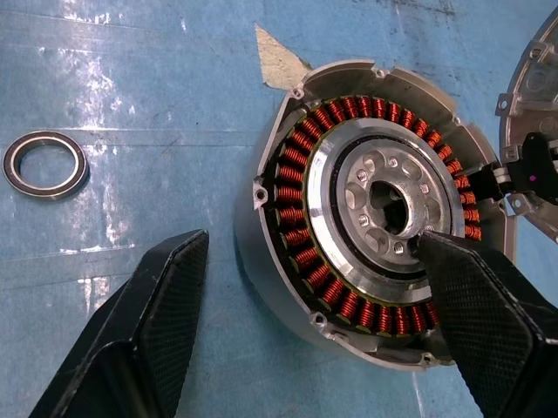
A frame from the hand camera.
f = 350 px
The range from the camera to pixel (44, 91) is 10.7 cm.
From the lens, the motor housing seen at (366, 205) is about 10.4 cm away.
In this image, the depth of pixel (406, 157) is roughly 11.5 cm.
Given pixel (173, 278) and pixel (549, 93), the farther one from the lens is pixel (549, 93).
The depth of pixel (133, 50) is 12.3 cm.
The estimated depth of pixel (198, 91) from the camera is 12.9 cm.
